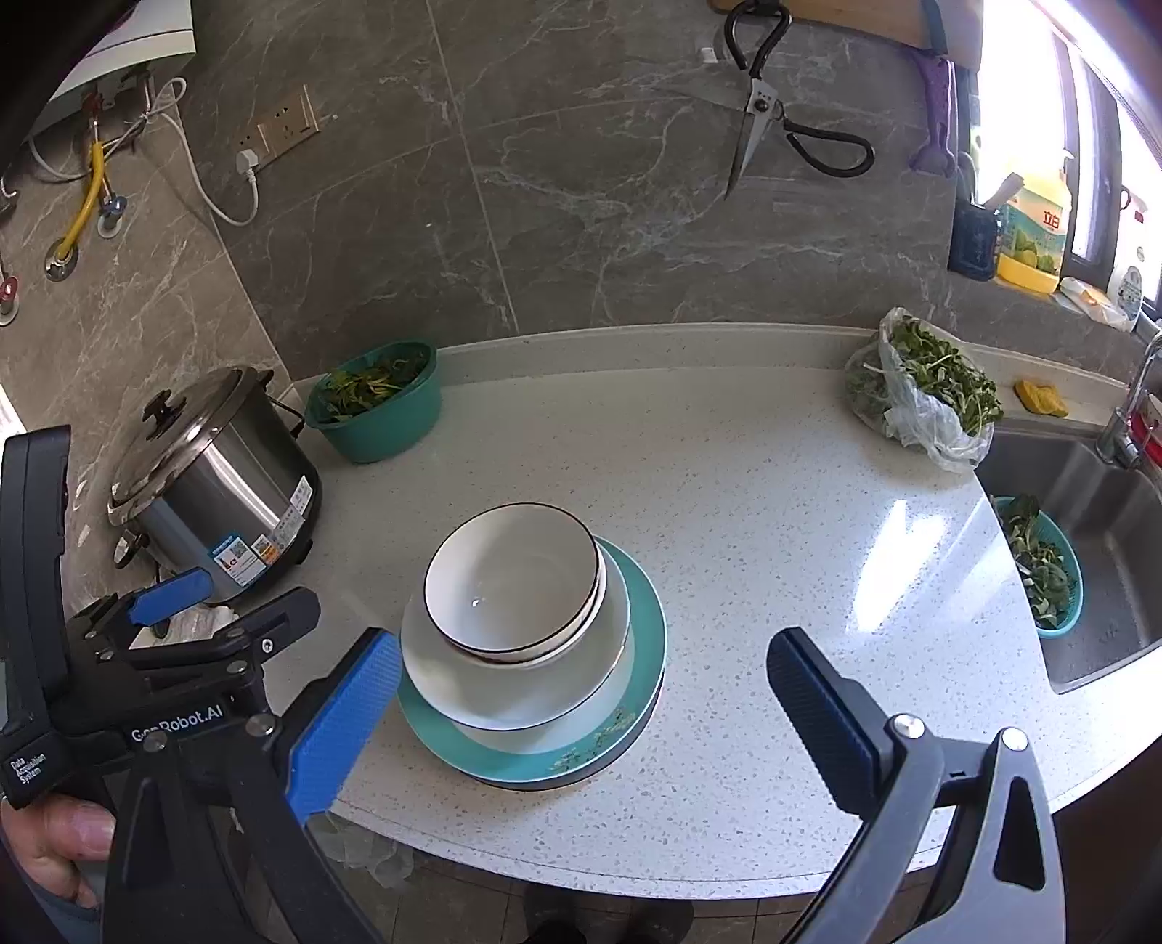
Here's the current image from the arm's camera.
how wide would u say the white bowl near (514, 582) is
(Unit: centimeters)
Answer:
11.1 centimeters.
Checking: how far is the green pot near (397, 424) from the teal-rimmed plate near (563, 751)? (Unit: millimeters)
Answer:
400 millimeters.
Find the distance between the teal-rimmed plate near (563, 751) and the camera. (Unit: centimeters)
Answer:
24.7 centimeters.
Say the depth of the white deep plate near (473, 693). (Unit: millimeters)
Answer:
240 millimeters.
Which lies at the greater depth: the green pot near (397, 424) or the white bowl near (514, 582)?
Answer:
The green pot.
